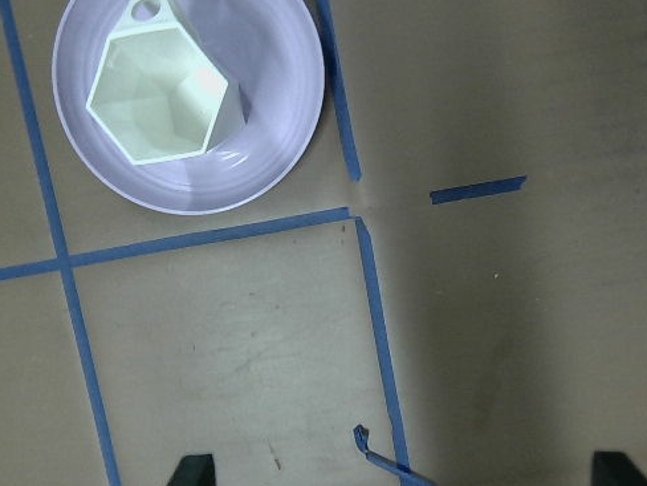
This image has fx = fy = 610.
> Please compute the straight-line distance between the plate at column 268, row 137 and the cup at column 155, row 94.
3.4 inches.
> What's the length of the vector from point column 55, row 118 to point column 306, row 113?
7.8 inches.
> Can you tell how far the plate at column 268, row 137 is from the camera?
18.6 inches.
